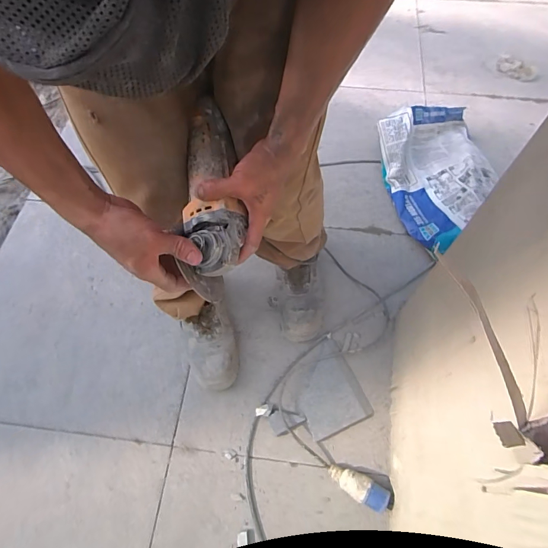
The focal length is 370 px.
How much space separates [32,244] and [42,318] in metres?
0.228

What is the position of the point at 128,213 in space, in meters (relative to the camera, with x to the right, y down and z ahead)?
(-0.145, -0.060, 0.369)

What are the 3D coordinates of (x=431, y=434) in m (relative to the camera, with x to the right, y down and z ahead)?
(0.238, 0.242, 0.559)

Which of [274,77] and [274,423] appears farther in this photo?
[274,423]

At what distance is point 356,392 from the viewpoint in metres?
0.812

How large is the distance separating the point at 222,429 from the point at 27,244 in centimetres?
73.7

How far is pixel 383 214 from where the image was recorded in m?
1.056

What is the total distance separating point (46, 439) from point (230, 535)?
0.434 meters

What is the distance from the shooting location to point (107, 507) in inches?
28.89

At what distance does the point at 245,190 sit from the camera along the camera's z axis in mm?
415

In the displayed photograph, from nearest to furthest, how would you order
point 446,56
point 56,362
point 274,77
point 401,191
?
point 274,77, point 56,362, point 401,191, point 446,56

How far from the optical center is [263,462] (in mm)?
762

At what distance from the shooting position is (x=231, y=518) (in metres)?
0.721

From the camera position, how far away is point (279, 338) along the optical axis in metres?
0.889

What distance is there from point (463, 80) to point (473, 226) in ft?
3.479

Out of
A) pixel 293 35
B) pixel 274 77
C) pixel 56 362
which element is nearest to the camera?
pixel 293 35

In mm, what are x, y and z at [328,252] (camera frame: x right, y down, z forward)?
(142, -57, 966)

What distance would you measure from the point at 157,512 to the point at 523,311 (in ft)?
2.425

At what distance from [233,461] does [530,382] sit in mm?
602

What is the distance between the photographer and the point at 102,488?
0.750 metres

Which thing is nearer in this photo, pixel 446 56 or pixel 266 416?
pixel 266 416

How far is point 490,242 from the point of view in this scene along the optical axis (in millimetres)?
454

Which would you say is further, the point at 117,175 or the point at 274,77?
the point at 117,175
